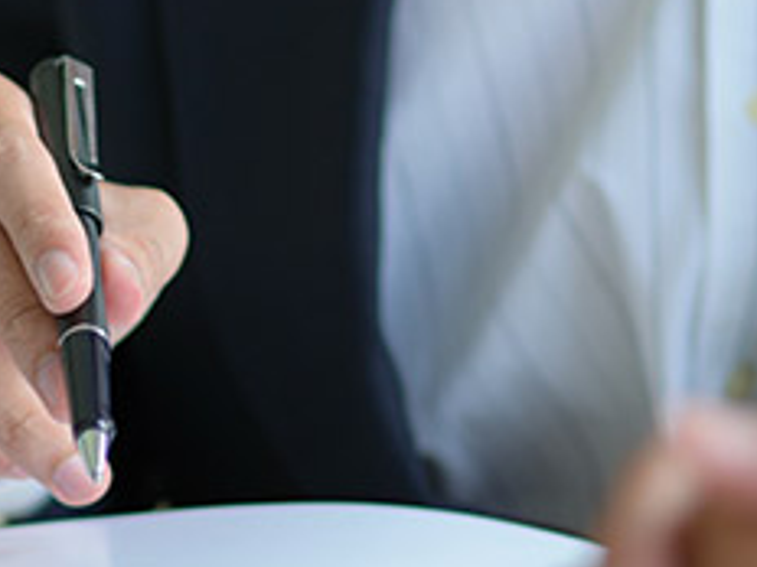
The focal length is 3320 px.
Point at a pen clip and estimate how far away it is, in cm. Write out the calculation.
Position in the image: (79, 118)
Edge pixels: (73, 57), (89, 177)
Apparent span = √((89 - 73)² + (177 - 57)²) = 121 px
Physical span ≈ 3.7 cm
Distance = focal length × physical span / apparent span = 3320 × 3.7 / 121 = 101.5 cm
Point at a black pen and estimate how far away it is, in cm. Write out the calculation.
Position in the image: (86, 197)
Edge pixels: (63, 57), (96, 480)
Apparent span = √((96 - 63)² + (480 - 57)²) = 424 px
Physical span ≈ 12.9 cm
Distance = focal length × physical span / apparent span = 3320 × 12.9 / 424 = 101.0 cm
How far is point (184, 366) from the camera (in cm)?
133.6
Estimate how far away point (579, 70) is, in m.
1.325
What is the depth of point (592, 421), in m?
1.299
